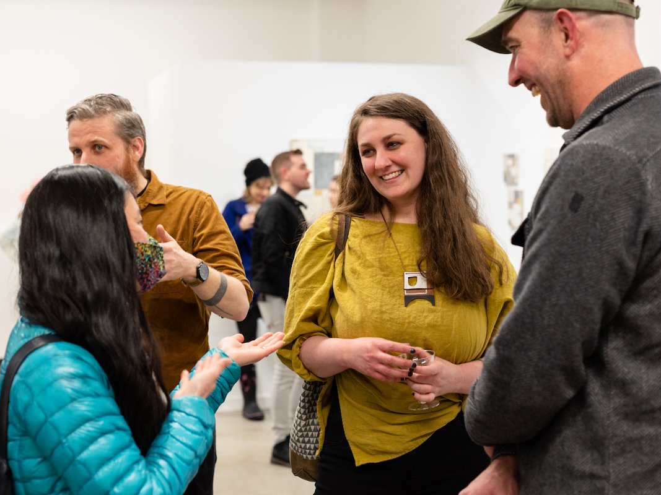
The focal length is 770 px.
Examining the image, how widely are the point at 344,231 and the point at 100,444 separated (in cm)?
104

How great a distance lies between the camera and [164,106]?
6.81 metres

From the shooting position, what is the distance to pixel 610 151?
1.19m

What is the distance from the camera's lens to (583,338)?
46.9 inches

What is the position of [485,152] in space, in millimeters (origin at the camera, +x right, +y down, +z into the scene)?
(1356, -829, 6727)

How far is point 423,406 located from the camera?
2.02m

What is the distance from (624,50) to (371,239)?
96 cm

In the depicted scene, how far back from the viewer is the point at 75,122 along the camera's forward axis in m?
2.36

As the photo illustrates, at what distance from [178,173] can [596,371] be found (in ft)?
17.6

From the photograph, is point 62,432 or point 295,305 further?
point 295,305

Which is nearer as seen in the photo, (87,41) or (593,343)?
(593,343)

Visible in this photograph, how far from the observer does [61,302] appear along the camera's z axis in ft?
4.53

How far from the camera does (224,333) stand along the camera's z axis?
6.28 m

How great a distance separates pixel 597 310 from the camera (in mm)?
1178

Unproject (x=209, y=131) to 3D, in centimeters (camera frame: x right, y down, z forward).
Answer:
(-98, -95, 634)

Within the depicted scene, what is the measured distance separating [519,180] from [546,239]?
5.21 meters

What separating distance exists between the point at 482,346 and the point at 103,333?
111 cm

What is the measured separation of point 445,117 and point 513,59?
5.49 metres

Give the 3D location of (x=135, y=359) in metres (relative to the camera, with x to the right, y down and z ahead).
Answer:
(-0.36, 0.21, 1.43)

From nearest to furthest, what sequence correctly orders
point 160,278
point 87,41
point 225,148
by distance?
point 160,278
point 225,148
point 87,41

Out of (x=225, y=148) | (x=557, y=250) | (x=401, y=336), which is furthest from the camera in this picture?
(x=225, y=148)

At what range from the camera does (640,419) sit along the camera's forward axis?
3.89ft
